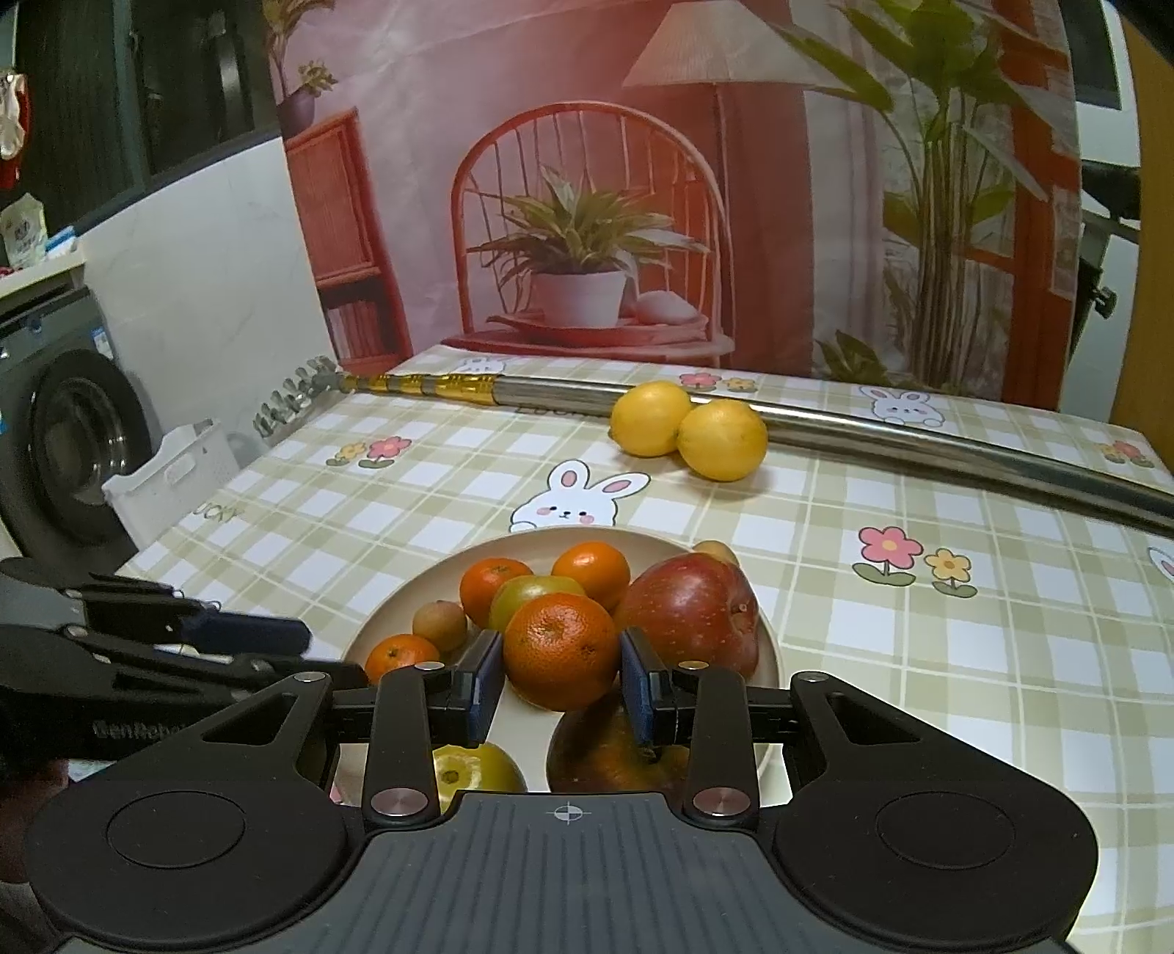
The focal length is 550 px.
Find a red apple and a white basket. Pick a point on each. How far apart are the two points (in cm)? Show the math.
Red apple: at (695, 604), depth ≈ 19.7 cm
White basket: at (193, 461), depth ≈ 105.5 cm
Gap across the image ≈ 91.3 cm
Depth gap = 105.5 - 19.7 = 85.8 cm
Distance = √(gap across the image² + depth gap²) = √(91.3² + 85.8²) = 125.3 cm
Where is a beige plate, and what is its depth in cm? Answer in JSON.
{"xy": [523, 730], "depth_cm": 22.7}
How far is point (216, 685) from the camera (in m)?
0.126
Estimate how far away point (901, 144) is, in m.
0.451
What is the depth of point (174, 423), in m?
1.284
